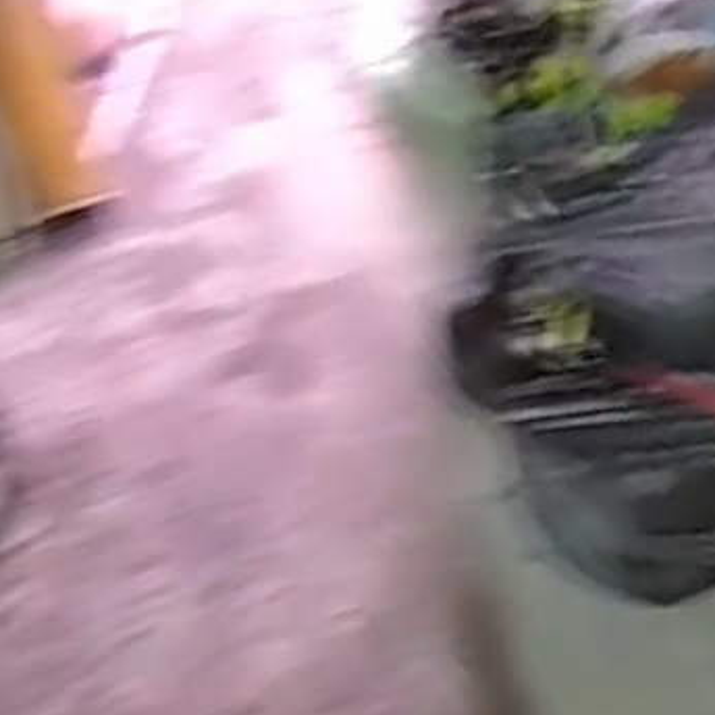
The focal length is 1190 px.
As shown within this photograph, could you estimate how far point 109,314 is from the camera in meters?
1.815

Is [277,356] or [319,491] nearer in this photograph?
[319,491]

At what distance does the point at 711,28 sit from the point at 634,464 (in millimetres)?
552

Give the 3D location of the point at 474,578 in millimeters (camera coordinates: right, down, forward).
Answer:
(161, 303, 1614)

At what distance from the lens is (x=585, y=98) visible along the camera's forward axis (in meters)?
1.537

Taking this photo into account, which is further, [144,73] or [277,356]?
[144,73]

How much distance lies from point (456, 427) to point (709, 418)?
397mm

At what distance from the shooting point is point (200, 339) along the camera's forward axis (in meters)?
1.790

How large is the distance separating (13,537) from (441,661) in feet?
1.993

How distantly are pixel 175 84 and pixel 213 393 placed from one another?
73.9 centimetres

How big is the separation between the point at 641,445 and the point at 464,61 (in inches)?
23.57

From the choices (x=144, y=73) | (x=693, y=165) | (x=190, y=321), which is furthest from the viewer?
(x=144, y=73)

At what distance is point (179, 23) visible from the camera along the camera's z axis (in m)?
2.178

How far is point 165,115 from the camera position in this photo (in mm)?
2243

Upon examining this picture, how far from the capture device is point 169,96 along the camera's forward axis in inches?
88.25

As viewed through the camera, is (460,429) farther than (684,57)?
Yes

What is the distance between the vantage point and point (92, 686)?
1.554m

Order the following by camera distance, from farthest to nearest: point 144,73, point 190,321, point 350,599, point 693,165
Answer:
1. point 144,73
2. point 190,321
3. point 350,599
4. point 693,165

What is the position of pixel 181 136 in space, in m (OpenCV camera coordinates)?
(-0.332, -0.421, 2.288)

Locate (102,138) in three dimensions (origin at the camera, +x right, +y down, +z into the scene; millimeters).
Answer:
(-483, -418, 2308)

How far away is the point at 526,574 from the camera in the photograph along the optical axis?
161.6 cm

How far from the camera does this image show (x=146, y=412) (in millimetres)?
1746

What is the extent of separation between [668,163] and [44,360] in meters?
0.944
